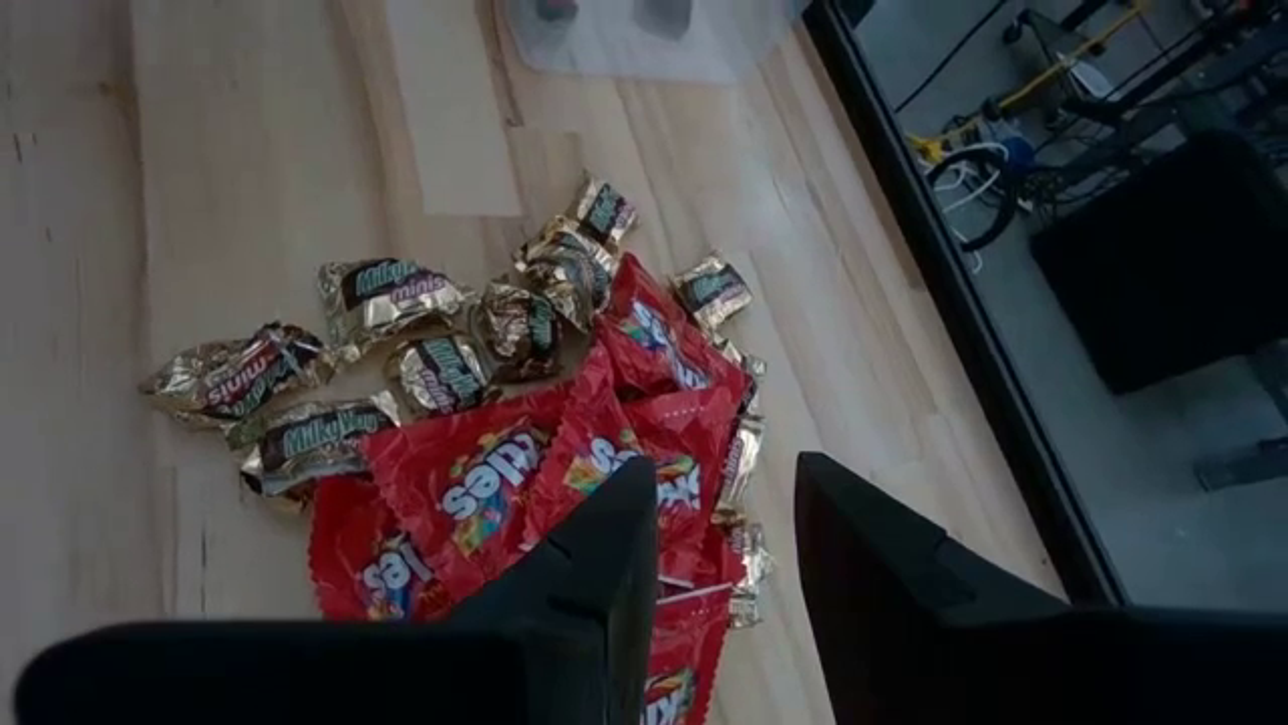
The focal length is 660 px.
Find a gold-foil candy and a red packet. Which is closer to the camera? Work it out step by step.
Gold-foil candy: at (713, 293), depth: about 30.3 cm
Red packet: at (377, 585), depth: about 18.8 cm
Compare the depths: 18.8 < 30.3
Answer: red packet
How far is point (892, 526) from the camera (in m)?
0.076
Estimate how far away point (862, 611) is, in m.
0.075
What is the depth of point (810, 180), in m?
0.392
